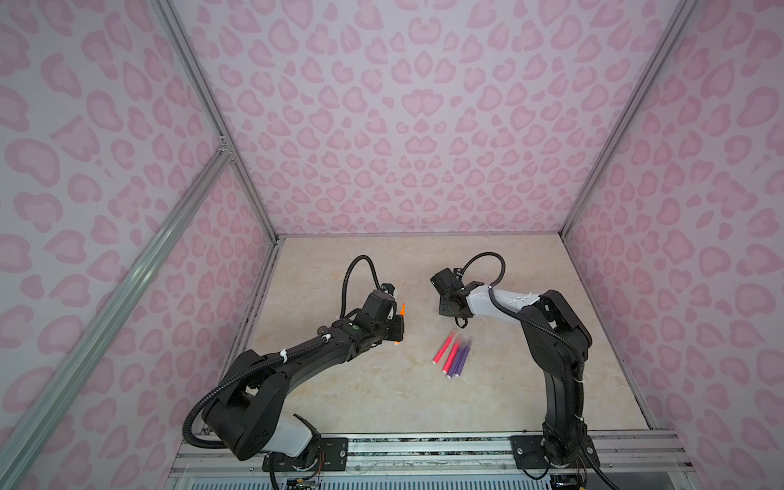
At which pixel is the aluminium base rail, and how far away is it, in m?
(520, 453), 0.746 m
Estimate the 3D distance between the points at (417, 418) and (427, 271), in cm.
49.1
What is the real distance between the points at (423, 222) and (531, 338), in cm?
75.2
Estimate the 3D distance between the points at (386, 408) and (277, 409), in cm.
43.6
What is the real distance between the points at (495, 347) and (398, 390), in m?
0.321
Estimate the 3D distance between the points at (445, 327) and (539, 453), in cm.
39.6
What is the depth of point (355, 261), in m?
0.697
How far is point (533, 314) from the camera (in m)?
0.540
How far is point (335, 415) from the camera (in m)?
0.815
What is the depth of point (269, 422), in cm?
44.8
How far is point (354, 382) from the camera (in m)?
0.864
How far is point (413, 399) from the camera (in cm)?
83.8
